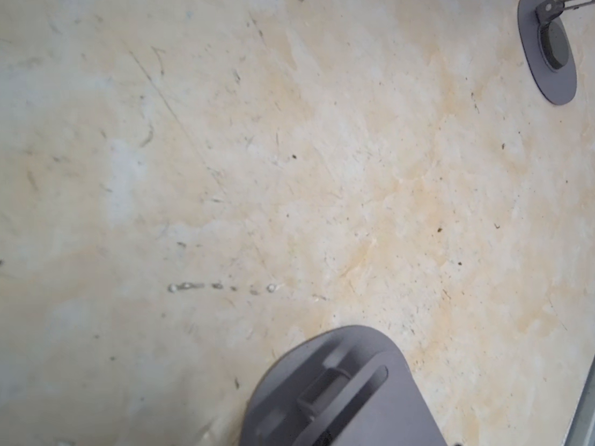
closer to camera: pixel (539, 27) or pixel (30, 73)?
Pixel (30, 73).
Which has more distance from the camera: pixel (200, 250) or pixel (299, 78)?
Pixel (299, 78).
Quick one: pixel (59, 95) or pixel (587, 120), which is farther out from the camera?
Pixel (587, 120).
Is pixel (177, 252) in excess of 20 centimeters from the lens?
No.
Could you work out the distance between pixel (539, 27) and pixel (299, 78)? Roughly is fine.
Approx. 24 centimeters.
